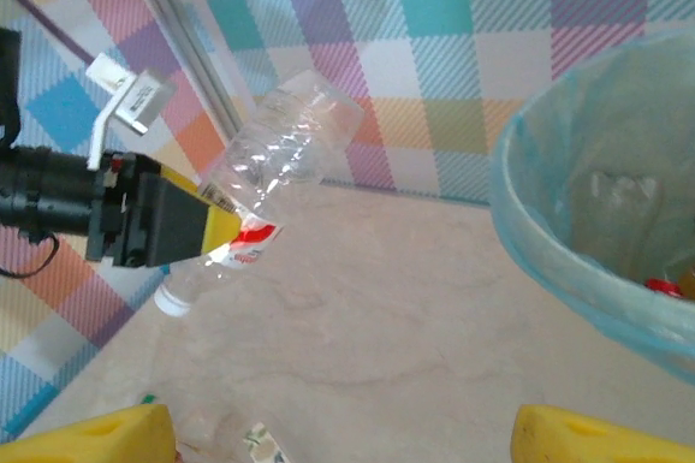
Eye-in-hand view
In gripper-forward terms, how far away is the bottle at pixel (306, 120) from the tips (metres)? 0.265 metres ahead.
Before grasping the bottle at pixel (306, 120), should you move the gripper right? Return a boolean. False
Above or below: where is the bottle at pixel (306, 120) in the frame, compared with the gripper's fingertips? The bottle at pixel (306, 120) appears above the gripper's fingertips in the frame.
